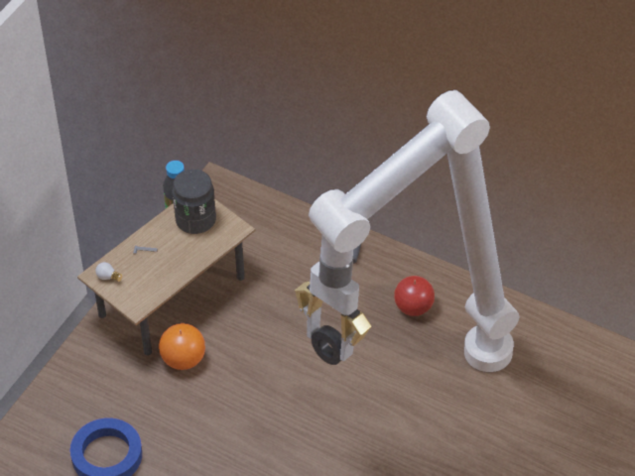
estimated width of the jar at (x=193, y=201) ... 0.07 m.
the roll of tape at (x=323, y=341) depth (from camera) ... 2.88 m.
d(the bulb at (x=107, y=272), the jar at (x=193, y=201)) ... 0.18 m.
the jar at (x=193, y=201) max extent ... 0.11 m.
